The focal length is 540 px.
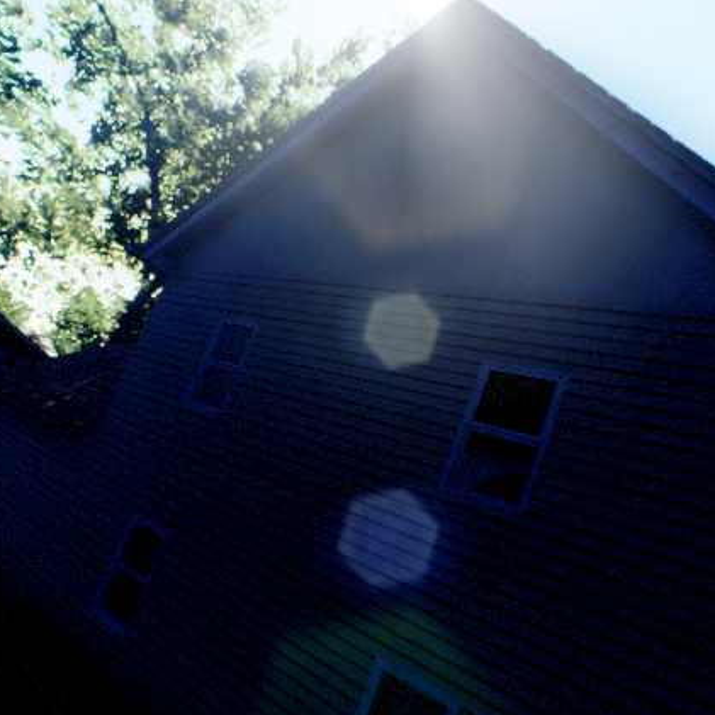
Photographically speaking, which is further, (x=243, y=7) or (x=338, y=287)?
(x=243, y=7)

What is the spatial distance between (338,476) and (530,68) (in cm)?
570

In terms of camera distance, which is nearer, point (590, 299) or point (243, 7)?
point (590, 299)

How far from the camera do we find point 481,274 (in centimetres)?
692

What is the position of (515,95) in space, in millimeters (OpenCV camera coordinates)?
(2228, -3586, 7895)

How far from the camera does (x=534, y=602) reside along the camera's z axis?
16.1ft

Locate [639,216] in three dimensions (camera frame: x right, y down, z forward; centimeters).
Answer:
(315, -154, 605)

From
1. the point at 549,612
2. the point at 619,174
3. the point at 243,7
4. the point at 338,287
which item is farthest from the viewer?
the point at 243,7

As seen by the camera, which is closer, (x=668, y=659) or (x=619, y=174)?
(x=668, y=659)

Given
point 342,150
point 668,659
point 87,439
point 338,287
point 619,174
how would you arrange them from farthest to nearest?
point 87,439 > point 342,150 > point 338,287 > point 619,174 > point 668,659

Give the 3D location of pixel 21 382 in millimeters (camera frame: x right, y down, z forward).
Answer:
(-7595, 667, 12955)

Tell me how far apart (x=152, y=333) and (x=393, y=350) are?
5.46 meters

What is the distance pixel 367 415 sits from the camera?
6977 millimetres

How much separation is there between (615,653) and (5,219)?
57488mm

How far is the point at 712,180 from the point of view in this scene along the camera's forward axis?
512 centimetres

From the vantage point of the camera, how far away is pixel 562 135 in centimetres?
714

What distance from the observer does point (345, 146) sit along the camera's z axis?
9.60 m

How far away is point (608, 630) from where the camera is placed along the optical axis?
446 centimetres

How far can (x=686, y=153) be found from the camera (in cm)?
538

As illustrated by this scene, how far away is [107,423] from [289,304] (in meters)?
4.28

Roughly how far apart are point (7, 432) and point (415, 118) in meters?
10.5

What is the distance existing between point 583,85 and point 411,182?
2.63 meters

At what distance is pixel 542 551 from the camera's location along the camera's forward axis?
507cm
